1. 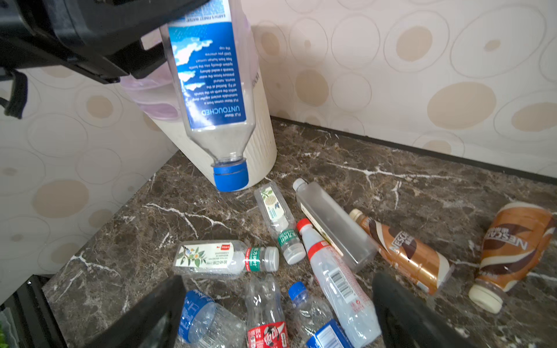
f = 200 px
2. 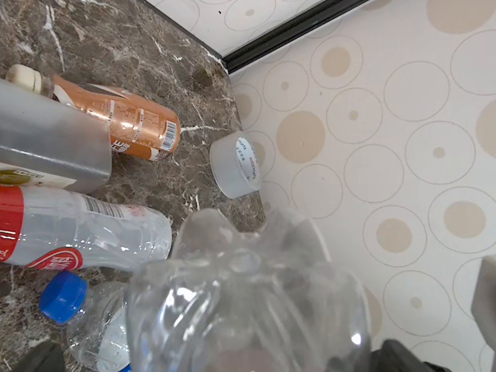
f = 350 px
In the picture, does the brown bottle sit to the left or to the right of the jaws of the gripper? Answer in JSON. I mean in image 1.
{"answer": "right"}
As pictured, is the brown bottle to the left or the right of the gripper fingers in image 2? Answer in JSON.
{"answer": "left"}
